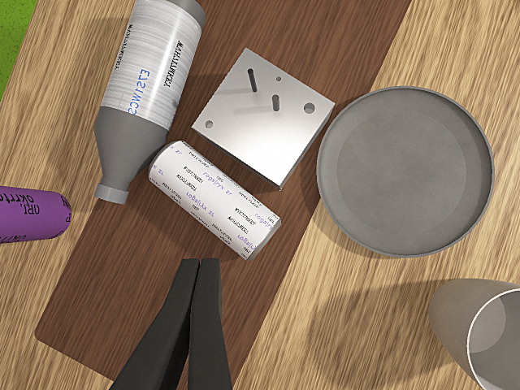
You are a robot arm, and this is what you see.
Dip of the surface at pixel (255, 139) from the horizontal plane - 0°
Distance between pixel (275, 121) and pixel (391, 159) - 13 centimetres
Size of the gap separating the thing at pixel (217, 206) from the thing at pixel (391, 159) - 5 centimetres
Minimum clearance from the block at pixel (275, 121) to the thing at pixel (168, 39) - 3 centimetres
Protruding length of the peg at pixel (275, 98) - 3 centimetres
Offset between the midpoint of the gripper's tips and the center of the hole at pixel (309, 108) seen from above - 14 centimetres
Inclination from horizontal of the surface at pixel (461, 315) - 88°
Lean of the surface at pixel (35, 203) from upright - 0°
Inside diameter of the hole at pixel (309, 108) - 1 centimetre
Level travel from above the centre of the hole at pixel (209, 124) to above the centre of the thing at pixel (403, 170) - 19 centimetres
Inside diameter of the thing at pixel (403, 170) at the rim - 17 centimetres
